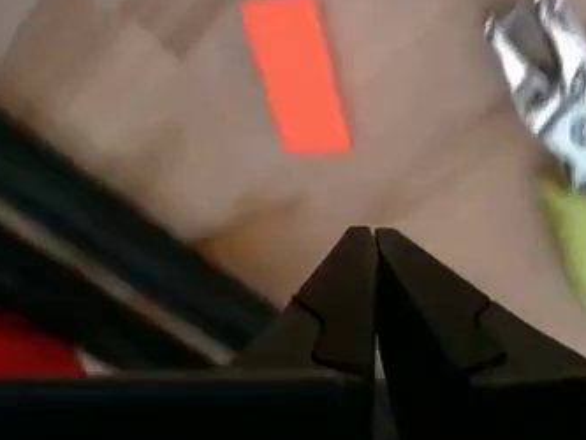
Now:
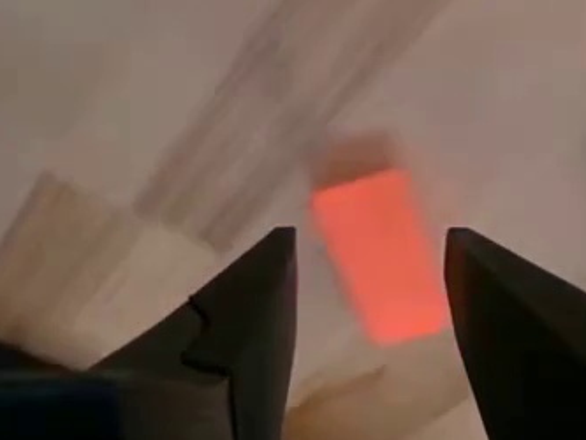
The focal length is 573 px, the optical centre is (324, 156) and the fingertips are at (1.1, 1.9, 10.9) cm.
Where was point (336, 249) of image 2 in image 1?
[262, 62]
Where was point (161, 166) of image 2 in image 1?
out of view
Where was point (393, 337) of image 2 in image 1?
[304, 149]
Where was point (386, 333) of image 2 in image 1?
[298, 144]
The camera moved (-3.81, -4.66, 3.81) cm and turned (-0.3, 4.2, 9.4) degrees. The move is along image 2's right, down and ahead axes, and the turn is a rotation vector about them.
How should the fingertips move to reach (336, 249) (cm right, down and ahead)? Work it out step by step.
Same point in image 1: (262, 62)
Lens distortion: small
Corrected for the turn = (262, 62) rotated by (0.3, -4.2, -9.4) degrees = (204, 73)
Disparity in y = 73 − 249 = -176 px
Pixels from centre = 73 − 156 = -83 px
Depth = (focal length × move down − pixels from centre × move ahead) / disparity = (573 × (-4.66) − (-83) × 3.81) / (-176) = (-2670.18 − (-316.23)) / (-176) = -2353.95 / (-176) = 13.4 cm
Right of the camera = (x − centre x) × depth / focal length = (336 − 324) × 13.4 / 573 = 0.3 cm
Down from the camera = (y − centre y) × depth / focal length = (249 − 156) × 13.4 / 573 = 2.2 cm
From the fingertips = (right, down, depth) − fingertips = (0.3, 2.2, 13.4) − (1.1, 1.9, 10.9) = (-0.8, 0.3, 2.5) cm
Would closing now pinch that exact spot? no
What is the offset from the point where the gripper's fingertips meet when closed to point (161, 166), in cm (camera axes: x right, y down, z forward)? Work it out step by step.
Same point in image 1: out of view, so can't triangulate
Depth ≈ 12.6 cm
Right of the camera = (x − centre x) × depth / focal length = (161 − 324) × 12.6 / 573 = -3.6 cm
Down from the camera = (y − centre y) × depth / focal length = (166 − 156) × 12.6 / 573 = 0.2 cm
From the fingertips = (right, down, depth) − fingertips = (-3.6, 0.2, 12.6) − (1.1, 1.9, 10.9) = (-4.7, -1.7, 1.7) cm
Would closing now pinch that exact spot? no
